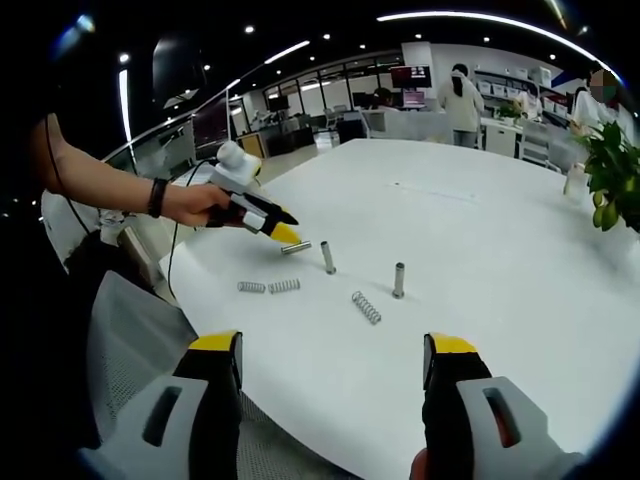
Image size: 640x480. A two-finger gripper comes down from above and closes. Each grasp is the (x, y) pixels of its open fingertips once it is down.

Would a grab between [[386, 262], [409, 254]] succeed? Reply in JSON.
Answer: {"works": false, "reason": "misses"}

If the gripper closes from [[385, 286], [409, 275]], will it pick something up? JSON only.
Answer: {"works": true}

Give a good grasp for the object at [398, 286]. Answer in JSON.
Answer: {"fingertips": [[389, 268], [410, 296]]}

